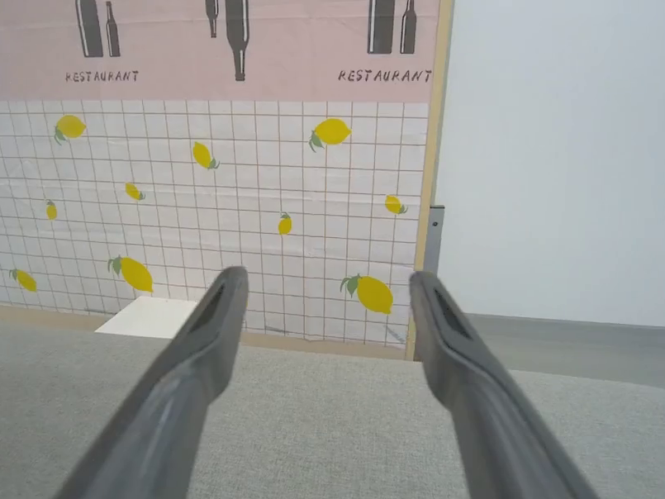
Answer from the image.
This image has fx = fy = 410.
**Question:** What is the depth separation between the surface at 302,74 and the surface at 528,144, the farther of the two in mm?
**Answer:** 167

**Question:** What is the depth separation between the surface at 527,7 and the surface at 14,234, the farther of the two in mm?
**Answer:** 149

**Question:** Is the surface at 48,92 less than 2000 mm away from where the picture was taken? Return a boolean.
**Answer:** True

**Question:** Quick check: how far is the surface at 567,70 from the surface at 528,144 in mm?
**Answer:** 167

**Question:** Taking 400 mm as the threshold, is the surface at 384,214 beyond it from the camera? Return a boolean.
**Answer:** True

